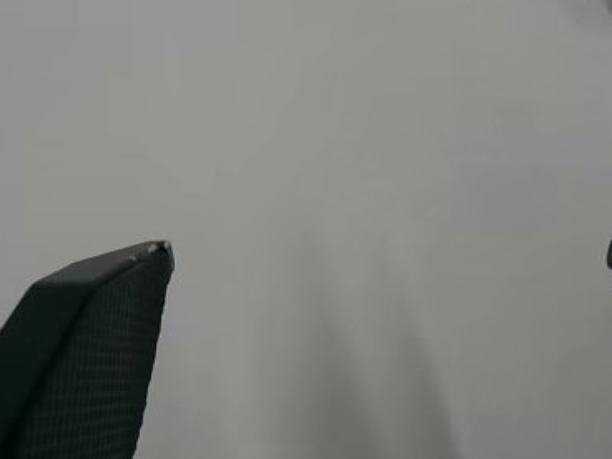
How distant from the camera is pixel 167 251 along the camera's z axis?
4.11 inches

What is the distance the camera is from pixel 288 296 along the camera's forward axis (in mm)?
182

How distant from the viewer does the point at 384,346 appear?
0.557 ft

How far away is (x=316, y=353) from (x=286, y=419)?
19 millimetres

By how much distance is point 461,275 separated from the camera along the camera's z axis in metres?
0.176

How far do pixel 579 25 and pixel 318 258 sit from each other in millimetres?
126

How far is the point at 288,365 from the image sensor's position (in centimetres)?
17.1

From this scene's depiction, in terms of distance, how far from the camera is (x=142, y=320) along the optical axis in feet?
0.303

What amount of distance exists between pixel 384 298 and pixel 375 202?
0.031 metres

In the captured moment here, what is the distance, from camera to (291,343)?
0.174 meters

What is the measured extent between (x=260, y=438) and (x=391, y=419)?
0.032 meters

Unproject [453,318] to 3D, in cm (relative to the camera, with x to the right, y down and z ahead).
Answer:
(3.8, 2.3, 17.0)

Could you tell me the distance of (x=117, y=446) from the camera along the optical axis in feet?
0.266

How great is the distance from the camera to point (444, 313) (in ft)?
0.562

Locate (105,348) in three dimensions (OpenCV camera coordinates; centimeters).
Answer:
(-2.3, 1.4, 7.7)

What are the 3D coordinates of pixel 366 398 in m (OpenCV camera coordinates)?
(0.015, 0.042, 0.163)

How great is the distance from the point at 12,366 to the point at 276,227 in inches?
5.19

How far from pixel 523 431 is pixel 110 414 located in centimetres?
10.5
